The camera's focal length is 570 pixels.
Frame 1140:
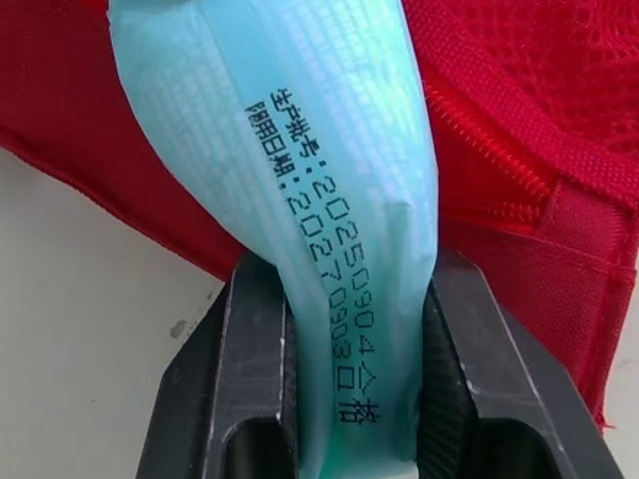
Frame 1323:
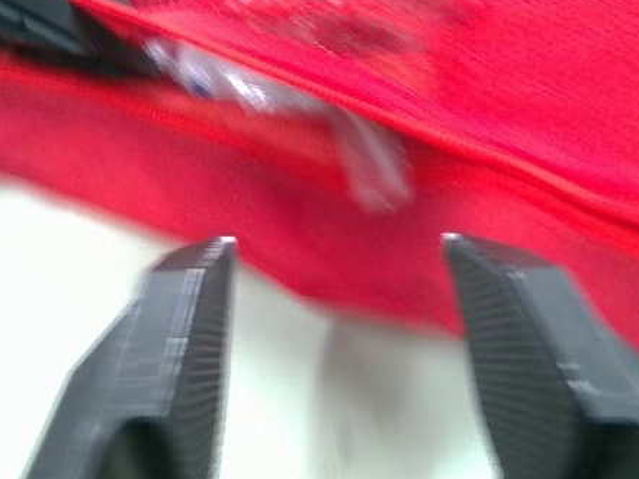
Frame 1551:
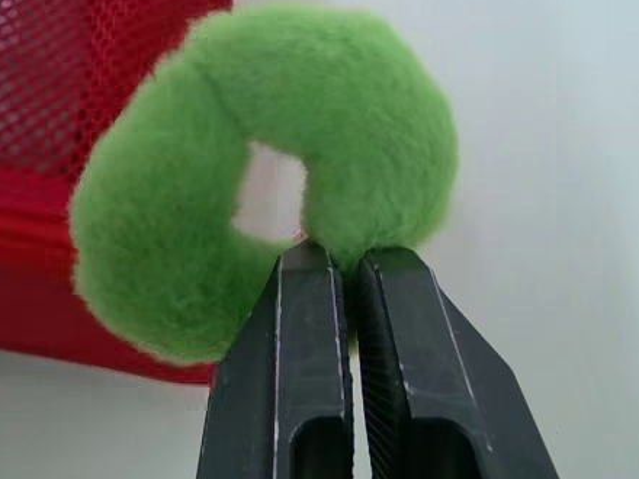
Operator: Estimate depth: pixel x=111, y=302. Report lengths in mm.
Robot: Approximately 86 mm.
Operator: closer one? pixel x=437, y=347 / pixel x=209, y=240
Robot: The closer one is pixel x=437, y=347.
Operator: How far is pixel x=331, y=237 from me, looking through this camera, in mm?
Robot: Depth: 88 mm.
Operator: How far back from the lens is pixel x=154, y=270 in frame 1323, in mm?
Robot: 78 mm or so.
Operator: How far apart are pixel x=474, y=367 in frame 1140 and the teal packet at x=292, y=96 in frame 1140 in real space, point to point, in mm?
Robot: My estimate is 38 mm.
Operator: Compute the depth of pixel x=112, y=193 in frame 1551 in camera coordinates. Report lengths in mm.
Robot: Roughly 83 mm from the viewpoint.
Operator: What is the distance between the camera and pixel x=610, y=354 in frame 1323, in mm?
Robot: Depth: 67 mm.
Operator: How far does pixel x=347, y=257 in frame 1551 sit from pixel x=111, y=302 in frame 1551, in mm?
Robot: Estimated: 38 mm.
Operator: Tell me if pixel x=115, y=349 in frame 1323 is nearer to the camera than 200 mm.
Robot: Yes.
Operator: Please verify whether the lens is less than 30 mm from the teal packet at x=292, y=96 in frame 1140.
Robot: No.
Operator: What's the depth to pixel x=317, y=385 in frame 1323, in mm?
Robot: Roughly 129 mm.
